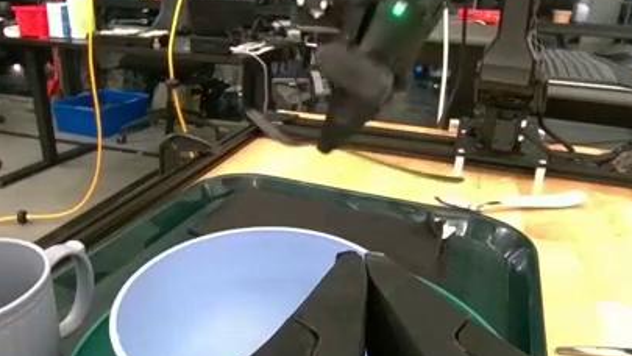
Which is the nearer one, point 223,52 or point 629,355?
point 629,355

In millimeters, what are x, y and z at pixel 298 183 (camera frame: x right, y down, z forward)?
(-20, 6, 585)

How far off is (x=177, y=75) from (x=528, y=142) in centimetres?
191.6

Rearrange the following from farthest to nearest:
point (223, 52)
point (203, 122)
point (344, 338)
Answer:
point (203, 122) > point (223, 52) > point (344, 338)

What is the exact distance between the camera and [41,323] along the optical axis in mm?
249

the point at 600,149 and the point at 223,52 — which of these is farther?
the point at 223,52

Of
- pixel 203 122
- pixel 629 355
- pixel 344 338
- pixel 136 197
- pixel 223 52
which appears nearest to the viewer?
pixel 344 338

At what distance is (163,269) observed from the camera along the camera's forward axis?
291mm

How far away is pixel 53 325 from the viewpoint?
0.264m

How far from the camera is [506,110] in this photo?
27.94 inches

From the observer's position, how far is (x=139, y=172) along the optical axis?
254.5 cm

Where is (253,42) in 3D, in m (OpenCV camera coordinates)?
(-0.263, -0.564, 2.116)

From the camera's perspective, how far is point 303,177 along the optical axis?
65.0 cm

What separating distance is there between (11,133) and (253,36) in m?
1.795

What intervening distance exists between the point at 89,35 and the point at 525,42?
1837 millimetres

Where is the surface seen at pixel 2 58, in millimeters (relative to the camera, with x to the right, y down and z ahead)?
(-1803, -686, 2835)

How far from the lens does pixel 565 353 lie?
364 mm

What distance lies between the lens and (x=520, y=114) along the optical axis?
0.704m

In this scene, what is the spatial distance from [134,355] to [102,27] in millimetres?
2266

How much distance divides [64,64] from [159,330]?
3.371m

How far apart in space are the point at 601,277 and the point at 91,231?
0.470 meters

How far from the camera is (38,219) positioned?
2031 millimetres

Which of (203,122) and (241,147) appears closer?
(241,147)
